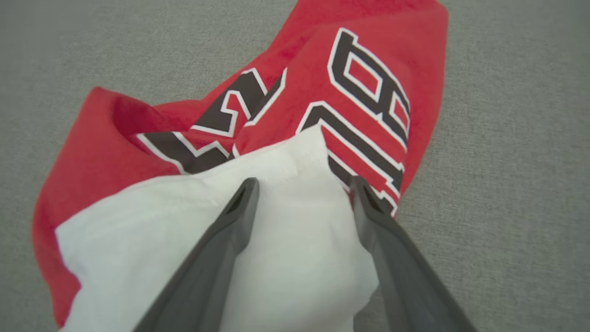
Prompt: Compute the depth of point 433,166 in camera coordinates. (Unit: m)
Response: about 0.144 m

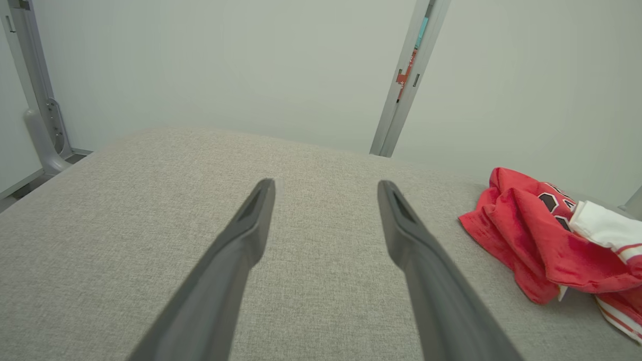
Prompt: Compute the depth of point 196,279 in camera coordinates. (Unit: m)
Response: about 0.064 m

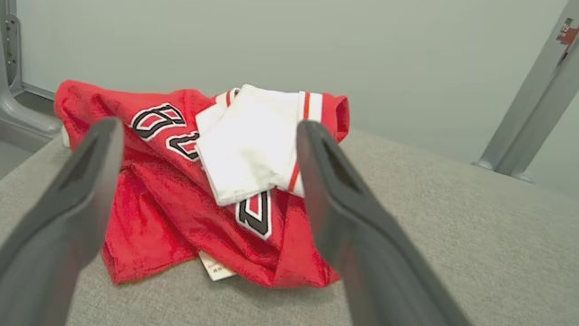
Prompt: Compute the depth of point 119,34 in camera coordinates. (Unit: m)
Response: about 0.816 m

